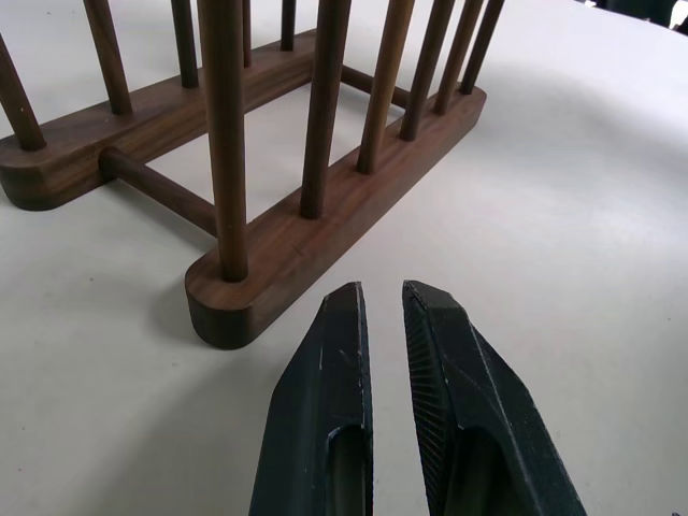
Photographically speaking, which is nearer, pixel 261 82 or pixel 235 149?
pixel 235 149

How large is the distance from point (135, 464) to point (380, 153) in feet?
0.46

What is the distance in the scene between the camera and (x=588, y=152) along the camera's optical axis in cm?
24.8

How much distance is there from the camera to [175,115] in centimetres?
18.7

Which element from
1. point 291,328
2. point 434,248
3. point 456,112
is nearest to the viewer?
point 291,328

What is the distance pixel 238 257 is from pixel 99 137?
93 millimetres

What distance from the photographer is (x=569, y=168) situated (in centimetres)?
23.1

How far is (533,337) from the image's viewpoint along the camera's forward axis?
0.15m

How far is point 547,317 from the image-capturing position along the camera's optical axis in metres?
0.15

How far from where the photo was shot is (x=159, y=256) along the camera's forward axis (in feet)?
0.48

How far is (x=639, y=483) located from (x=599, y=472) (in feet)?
0.04

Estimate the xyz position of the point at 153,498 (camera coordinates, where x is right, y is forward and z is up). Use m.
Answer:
(-0.043, 0.095, -0.054)

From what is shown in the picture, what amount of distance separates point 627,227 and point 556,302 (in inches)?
2.98

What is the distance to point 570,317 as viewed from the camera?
0.15 metres

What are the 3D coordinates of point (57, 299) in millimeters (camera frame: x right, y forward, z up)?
(-87, 128, -12)

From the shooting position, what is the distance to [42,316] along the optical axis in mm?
123

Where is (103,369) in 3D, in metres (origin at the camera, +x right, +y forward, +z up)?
(-0.065, 0.115, -0.030)

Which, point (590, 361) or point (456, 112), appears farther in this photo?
point (456, 112)

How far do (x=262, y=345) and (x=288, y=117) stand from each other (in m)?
0.14

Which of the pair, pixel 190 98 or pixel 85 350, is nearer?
pixel 85 350

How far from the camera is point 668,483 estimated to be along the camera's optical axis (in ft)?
0.38

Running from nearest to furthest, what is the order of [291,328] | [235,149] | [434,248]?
[235,149] < [291,328] < [434,248]

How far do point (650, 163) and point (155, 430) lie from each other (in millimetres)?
287
